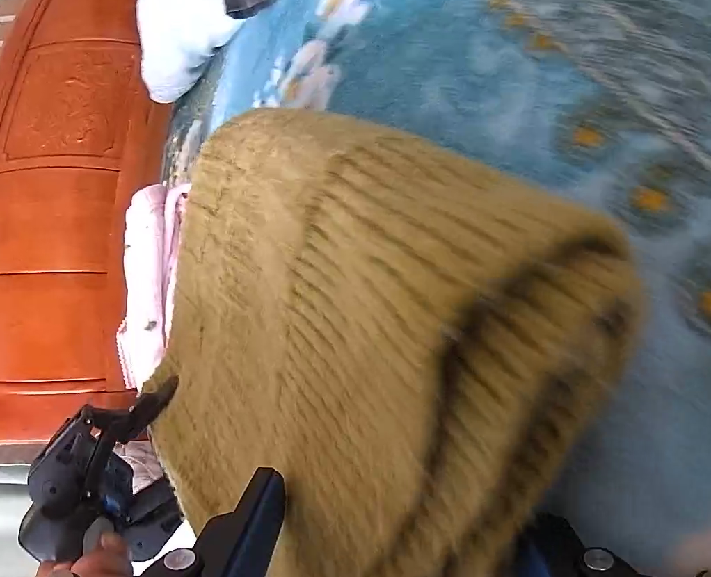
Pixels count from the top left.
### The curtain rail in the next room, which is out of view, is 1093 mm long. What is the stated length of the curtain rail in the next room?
The curtain rail is stated to be 1093 mm long.

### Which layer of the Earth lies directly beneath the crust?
The mantle lies directly beneath the Earth's crust.

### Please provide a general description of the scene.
A folded, brownish knitted item lies in the foreground, with black gripper parts close to its edges. Beneath and behind it is a blue floral fabric surface, and a pink folded item rests nearby. A carved, reddish-brown wooden panel stands along the left side.

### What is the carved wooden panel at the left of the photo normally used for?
It normally serves as the upright end panel of a bed, giving support and decoration.

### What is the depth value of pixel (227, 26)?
49.1 cm

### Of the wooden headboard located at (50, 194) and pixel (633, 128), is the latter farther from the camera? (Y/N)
N

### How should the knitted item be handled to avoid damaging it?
Grip gently, without snagging the knit.

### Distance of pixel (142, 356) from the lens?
51.7 cm

